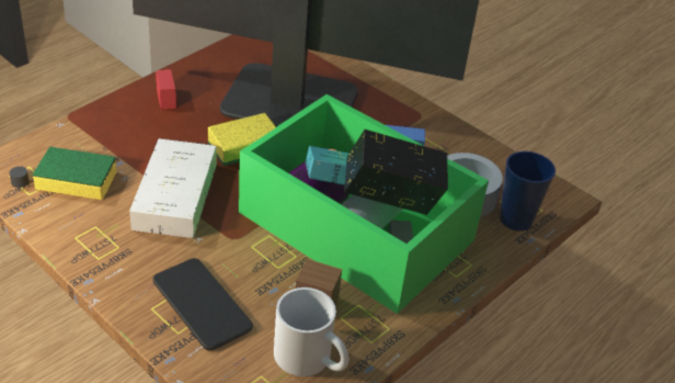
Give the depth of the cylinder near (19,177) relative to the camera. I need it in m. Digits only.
1.41
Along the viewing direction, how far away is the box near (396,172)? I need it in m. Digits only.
1.25
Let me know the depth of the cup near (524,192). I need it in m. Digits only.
1.38
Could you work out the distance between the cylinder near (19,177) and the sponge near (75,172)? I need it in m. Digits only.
0.09
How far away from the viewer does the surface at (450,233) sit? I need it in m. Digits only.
1.31
